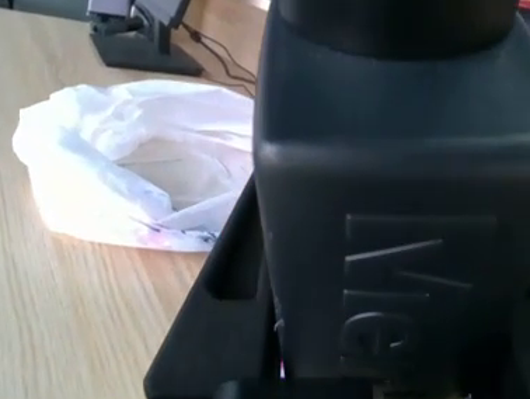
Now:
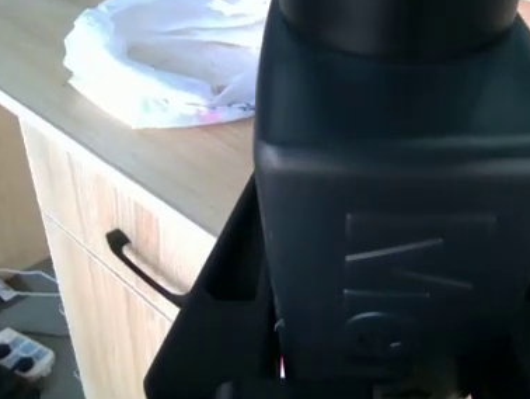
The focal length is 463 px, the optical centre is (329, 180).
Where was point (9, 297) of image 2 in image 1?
hidden
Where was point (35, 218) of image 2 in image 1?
hidden
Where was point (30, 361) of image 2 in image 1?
out of view
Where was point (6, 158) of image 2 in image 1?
hidden
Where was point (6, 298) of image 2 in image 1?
hidden
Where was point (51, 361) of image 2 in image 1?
out of view
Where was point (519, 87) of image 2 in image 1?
on the gripper
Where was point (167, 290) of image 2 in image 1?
out of view
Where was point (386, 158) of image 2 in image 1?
on the gripper
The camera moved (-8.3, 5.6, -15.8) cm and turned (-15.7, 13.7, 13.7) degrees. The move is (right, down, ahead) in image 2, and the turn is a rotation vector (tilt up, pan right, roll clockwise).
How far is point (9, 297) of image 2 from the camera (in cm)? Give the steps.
Same point in image 1: hidden, so can't triangulate
Estimated depth ≈ 131.9 cm
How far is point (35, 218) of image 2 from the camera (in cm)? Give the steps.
Same point in image 1: hidden, so can't triangulate
Estimated depth ≈ 134.2 cm
